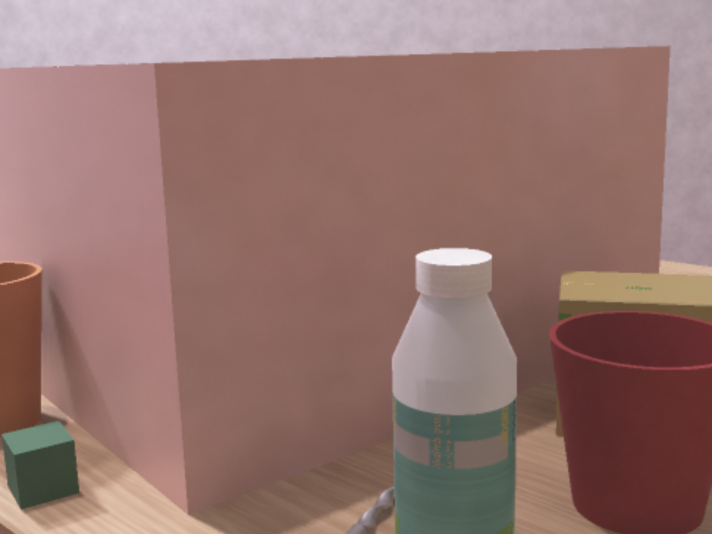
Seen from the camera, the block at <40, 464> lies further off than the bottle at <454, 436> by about ten centimetres.
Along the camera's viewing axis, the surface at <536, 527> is forty-two centimetres out.
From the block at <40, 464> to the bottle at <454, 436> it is twenty-three centimetres.
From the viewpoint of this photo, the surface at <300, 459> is forty-seven centimetres away.
